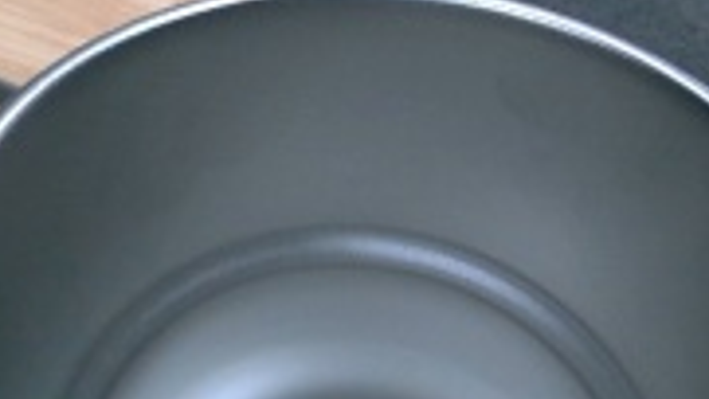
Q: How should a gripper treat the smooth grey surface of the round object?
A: Gently, to avoid scratching it.
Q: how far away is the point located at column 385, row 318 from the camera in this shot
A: 12 cm
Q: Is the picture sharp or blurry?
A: Rather blurry and soft.
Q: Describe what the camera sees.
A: A close view of a smooth dark grey, round object, possibly a pan, bowl or lid, with a thin bright rim and a raised or recessed ring nearer its middle. A patch of light brown, wood-like surface shows in the top left corner, and a dark surface shows in the top right corner.
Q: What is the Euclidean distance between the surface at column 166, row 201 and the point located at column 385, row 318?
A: 4 cm
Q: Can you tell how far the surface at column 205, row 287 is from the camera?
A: 11 cm
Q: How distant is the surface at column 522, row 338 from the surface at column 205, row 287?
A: 4 cm
